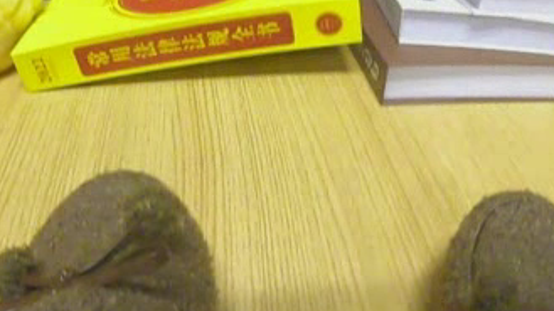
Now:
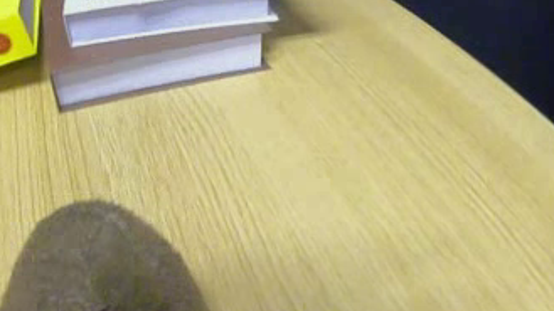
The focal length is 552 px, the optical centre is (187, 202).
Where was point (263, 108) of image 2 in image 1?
out of view
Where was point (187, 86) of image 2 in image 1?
[501, 103]
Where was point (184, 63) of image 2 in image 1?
[497, 80]
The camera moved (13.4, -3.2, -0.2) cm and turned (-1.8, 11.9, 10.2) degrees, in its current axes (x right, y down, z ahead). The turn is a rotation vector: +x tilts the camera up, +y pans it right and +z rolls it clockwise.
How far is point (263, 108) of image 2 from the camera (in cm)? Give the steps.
Same point in image 1: out of view, so can't triangulate
Depth ≈ 37.1 cm
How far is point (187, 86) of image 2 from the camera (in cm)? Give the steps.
Same point in image 1: (501, 103)
Lens distortion: too large to triangulate
Depth ≈ 39.9 cm
